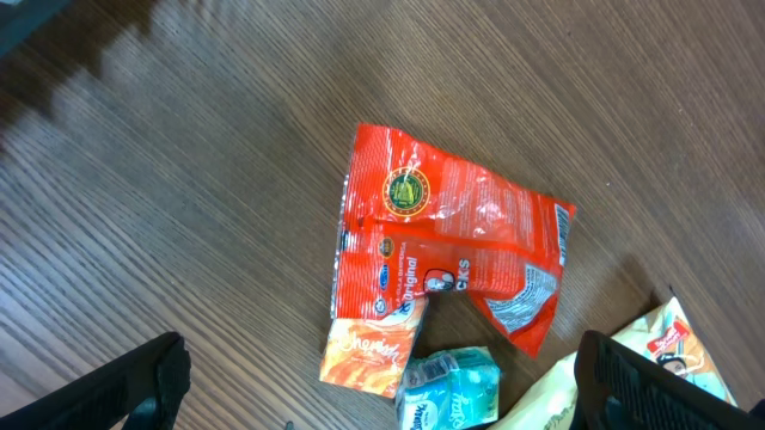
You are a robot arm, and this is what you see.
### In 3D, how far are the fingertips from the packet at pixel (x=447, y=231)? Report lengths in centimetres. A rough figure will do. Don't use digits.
thirteen centimetres

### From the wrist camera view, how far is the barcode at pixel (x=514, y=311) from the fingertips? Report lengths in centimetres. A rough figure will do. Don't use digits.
fifteen centimetres

